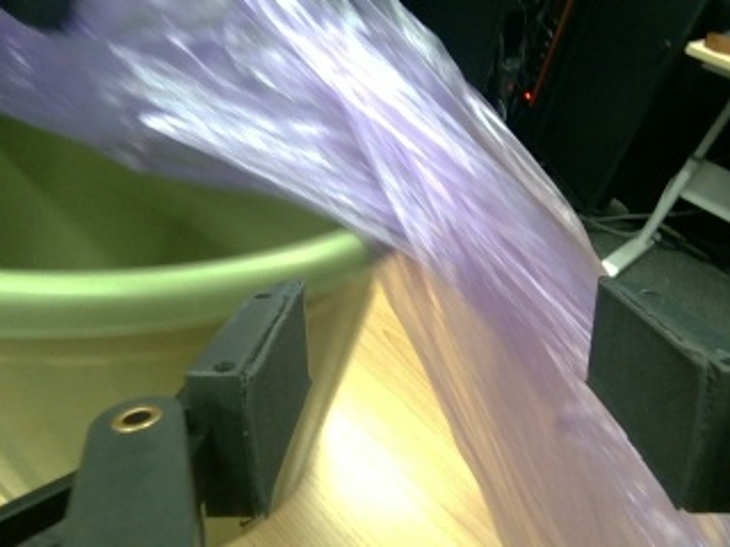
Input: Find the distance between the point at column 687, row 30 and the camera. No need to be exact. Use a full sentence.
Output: The range from the camera to the point at column 687, row 30 is 4 ft.
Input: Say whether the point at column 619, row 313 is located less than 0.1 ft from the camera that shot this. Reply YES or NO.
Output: NO.
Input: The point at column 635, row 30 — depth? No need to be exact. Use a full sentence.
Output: The distance from the camera to the point at column 635, row 30 is 5 ft.
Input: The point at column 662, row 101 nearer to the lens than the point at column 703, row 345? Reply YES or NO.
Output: NO.
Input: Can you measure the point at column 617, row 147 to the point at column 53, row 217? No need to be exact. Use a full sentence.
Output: The 3D distance between the point at column 617, row 147 and the point at column 53, row 217 comes to 5 ft.
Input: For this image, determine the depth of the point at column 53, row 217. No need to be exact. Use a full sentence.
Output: The estimated depth of the point at column 53, row 217 from the camera is 1 ft.
